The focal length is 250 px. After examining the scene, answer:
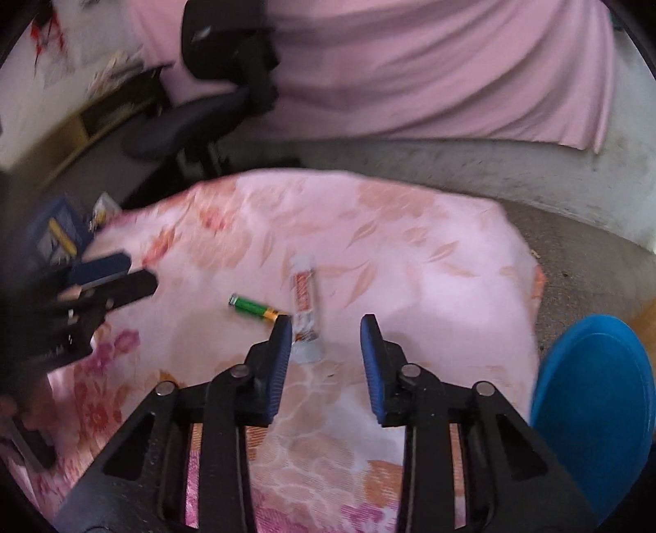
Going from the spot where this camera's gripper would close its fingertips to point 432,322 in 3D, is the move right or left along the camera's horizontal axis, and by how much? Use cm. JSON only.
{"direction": "right", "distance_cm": 5.7}

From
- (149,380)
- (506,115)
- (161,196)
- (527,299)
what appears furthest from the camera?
(161,196)

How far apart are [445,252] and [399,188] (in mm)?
75

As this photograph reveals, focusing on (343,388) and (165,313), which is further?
(165,313)

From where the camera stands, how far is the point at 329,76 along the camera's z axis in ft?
2.23

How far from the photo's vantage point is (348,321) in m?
0.14

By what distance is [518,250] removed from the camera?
159 millimetres

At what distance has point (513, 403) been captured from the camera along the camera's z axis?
84 millimetres

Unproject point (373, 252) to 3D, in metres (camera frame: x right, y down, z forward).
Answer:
(0.032, -0.006, 0.161)

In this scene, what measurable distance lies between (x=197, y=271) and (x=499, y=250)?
0.22 meters

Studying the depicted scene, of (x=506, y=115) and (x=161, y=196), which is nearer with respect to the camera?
(x=506, y=115)

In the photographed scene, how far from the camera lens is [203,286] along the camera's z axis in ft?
0.53

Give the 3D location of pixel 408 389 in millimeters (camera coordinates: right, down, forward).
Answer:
(27, 41, 70)

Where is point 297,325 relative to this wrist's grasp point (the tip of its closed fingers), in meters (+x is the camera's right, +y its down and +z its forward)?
(-0.016, -0.001, 0.007)

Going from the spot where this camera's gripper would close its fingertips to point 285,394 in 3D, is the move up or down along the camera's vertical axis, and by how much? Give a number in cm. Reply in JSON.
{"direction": "down", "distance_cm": 2.7}

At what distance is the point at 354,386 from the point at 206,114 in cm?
58.6

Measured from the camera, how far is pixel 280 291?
0.513 ft

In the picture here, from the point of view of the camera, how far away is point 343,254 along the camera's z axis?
16.4 cm

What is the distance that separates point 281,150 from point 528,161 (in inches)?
42.19

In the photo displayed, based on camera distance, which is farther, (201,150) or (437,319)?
(201,150)

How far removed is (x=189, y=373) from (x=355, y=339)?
9.3 cm

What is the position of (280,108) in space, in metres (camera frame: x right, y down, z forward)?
(-0.162, -0.567, 0.805)

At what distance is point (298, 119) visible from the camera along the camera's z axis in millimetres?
831

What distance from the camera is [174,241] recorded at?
0.635 ft

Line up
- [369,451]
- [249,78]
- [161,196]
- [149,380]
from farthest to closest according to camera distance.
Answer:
[161,196], [249,78], [149,380], [369,451]

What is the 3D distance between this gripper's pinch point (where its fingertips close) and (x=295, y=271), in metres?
0.05

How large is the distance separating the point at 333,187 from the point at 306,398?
0.535 feet
